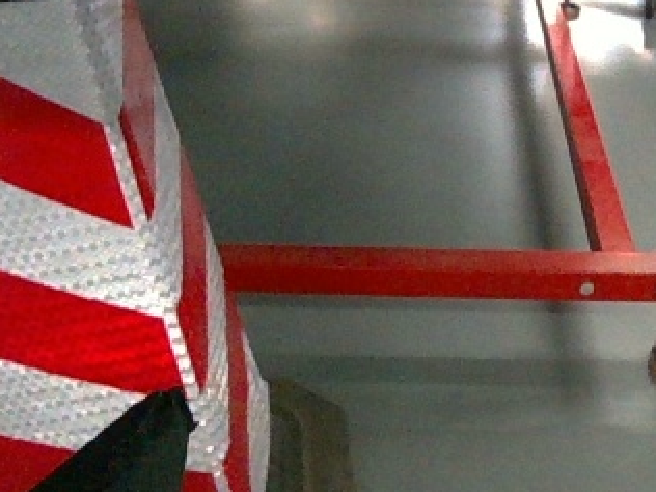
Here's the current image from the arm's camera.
Q: I want to know how far the spot at 75,407 is from the camera.
A: approx. 22.4 inches
Q: which one closer to camera, the spot at 189,194 or the spot at 48,490?
A: the spot at 48,490
Q: How much distance separates the camera from the spot at 40,152?
A: approx. 19.5 inches
